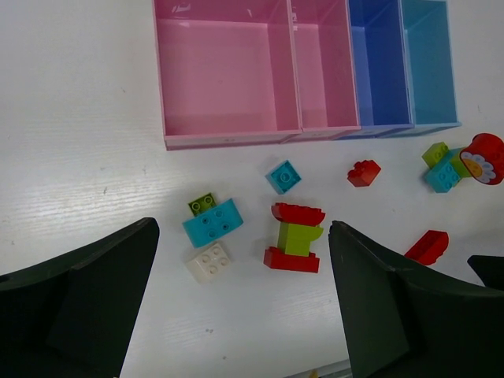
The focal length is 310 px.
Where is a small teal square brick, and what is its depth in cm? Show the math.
Position in the image: (284, 176)
Endpoints: (276, 168), (291, 187)
Apparent span = √((291 - 276)² + (187 - 168)²) = 24 px
Physical span ≈ 3.2 cm
Depth = focal length · physical span / apparent span = 310 · 3.2 / 24 = 41.3 cm
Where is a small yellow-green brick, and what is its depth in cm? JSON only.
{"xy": [438, 150], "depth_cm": 45.4}
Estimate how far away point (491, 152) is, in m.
0.382
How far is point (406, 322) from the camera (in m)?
0.071
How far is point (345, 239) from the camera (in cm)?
12.1
